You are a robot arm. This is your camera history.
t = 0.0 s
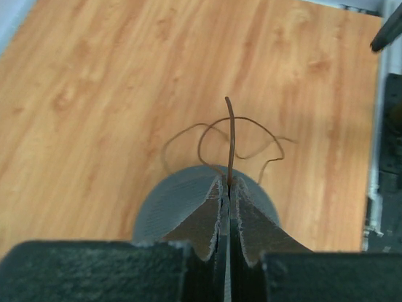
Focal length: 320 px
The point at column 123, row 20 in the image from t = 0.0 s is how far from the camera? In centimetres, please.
64.4

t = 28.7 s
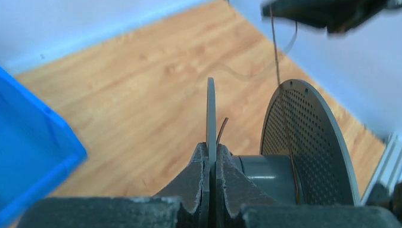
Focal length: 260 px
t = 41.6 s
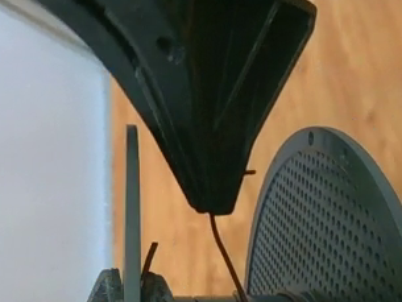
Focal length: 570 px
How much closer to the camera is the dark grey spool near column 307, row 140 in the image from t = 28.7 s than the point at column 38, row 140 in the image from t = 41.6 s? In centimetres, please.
53.9

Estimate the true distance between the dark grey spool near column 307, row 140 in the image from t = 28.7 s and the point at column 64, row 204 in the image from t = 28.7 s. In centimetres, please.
15.4

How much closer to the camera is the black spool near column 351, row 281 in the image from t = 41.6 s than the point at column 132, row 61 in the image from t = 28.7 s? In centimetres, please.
46.2

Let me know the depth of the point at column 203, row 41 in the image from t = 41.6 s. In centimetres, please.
17.8

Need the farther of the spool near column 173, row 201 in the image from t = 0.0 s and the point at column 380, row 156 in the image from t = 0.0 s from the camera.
point at column 380, row 156 in the image from t = 0.0 s

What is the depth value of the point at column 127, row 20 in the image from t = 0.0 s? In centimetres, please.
64.3

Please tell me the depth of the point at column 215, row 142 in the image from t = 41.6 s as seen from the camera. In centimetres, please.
20.0

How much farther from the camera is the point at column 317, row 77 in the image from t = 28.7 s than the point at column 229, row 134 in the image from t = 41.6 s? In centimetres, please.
63.8

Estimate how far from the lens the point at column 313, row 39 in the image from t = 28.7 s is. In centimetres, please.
79.0

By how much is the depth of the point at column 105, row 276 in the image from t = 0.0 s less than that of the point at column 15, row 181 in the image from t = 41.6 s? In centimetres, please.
61.2

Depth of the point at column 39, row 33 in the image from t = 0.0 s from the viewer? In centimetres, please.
64.1

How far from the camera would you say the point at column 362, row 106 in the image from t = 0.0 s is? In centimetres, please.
55.0

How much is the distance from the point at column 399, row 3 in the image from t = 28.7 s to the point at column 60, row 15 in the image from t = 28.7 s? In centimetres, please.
57.5

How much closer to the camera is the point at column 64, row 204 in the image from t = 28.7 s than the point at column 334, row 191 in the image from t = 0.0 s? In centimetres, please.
46.4

